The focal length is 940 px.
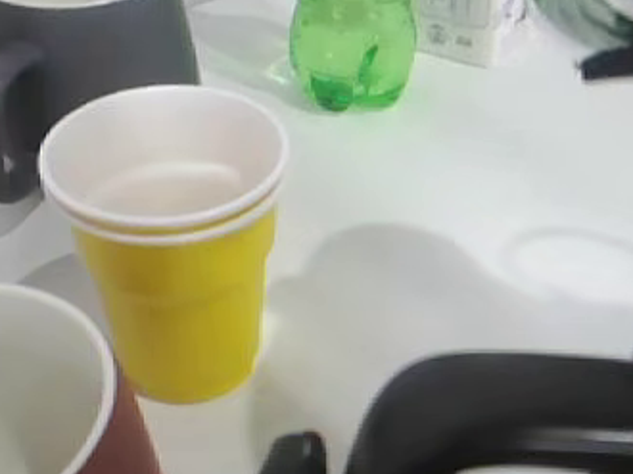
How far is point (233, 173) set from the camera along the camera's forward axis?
0.298 meters

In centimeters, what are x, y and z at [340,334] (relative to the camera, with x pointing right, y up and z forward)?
(0.8, -3.5, 33.2)

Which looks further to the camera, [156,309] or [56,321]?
[156,309]

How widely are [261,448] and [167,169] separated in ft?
0.305

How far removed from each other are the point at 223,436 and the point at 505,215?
0.157 metres

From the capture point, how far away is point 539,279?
13.98 inches

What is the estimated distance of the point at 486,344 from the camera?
328 mm

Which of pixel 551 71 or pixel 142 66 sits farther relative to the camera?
pixel 551 71

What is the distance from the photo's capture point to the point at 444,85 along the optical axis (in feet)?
1.540

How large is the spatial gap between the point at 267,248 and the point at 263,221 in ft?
0.044

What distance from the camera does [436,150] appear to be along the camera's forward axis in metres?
0.424

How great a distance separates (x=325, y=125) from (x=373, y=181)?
1.97 inches

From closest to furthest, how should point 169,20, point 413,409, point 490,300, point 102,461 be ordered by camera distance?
point 413,409
point 102,461
point 490,300
point 169,20

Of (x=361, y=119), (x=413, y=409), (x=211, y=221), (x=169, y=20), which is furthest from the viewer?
(x=361, y=119)

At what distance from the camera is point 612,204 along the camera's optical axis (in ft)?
1.284

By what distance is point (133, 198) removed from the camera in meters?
0.293

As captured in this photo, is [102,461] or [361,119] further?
[361,119]

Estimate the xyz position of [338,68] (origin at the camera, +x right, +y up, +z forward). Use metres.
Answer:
(0.010, 0.078, 0.435)

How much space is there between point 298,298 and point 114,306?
8.4 centimetres

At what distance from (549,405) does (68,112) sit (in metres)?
0.308

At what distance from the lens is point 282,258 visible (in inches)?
14.41

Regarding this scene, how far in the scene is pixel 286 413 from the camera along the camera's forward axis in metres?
0.304

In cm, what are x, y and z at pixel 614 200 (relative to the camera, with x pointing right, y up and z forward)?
(12.5, 1.5, 39.4)
